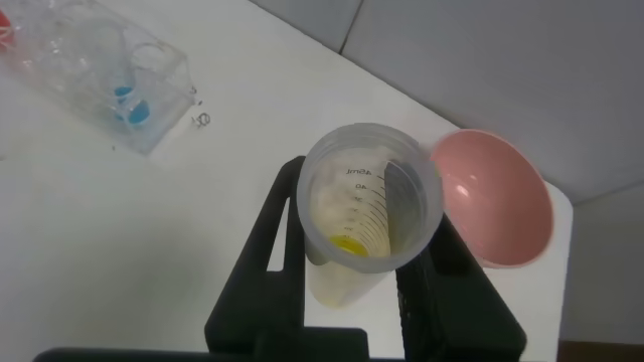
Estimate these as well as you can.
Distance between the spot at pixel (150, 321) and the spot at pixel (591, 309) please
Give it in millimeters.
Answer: 796
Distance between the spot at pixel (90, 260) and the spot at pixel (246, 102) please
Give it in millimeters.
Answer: 221
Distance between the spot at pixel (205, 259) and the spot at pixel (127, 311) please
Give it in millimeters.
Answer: 73
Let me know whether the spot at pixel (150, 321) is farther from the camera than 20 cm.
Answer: Yes
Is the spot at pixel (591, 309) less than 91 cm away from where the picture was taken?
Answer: Yes
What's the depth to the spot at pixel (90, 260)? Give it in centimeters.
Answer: 27.9
